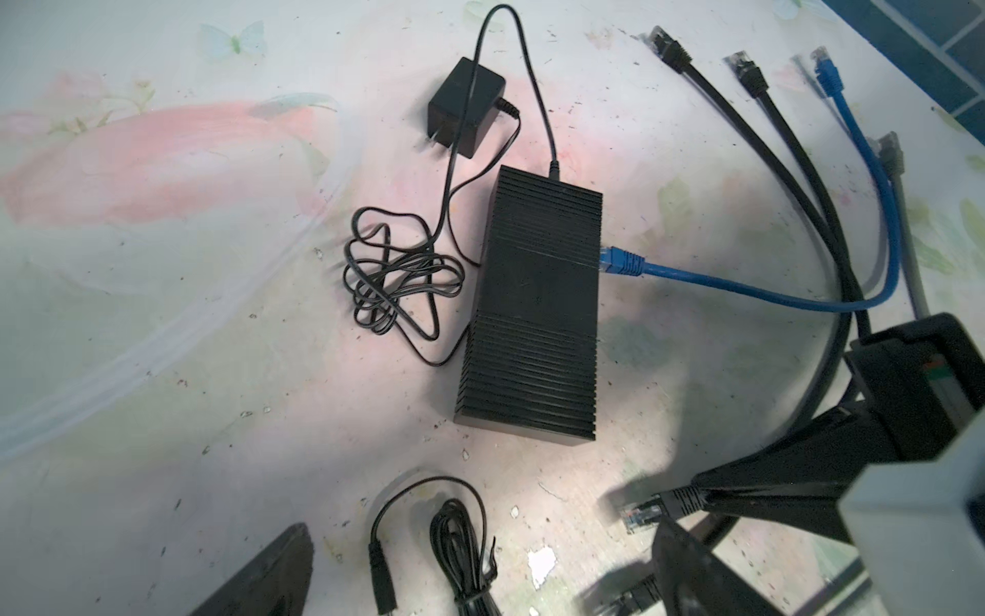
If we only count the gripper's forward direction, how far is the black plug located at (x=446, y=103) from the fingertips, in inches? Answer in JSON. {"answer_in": 7.8}
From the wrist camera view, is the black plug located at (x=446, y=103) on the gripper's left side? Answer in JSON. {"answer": true}
